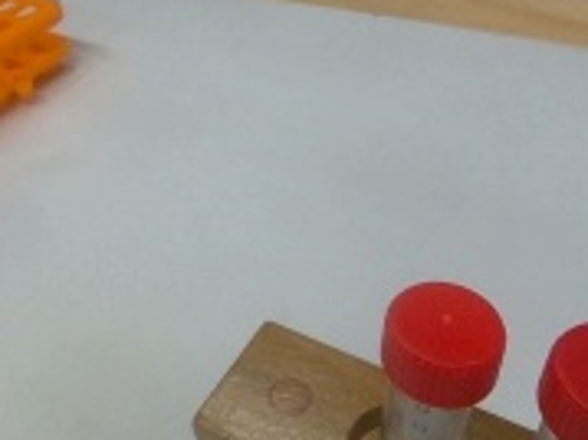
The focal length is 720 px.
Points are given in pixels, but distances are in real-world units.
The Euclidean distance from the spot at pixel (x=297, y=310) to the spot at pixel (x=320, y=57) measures 19.7 cm.
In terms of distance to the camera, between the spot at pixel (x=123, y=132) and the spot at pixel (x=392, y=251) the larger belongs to the spot at pixel (x=123, y=132).
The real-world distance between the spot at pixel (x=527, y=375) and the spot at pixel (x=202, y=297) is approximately 13.1 cm.
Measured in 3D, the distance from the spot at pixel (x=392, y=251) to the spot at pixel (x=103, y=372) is 13.4 cm.
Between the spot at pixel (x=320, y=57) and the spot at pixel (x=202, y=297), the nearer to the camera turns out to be the spot at pixel (x=202, y=297).
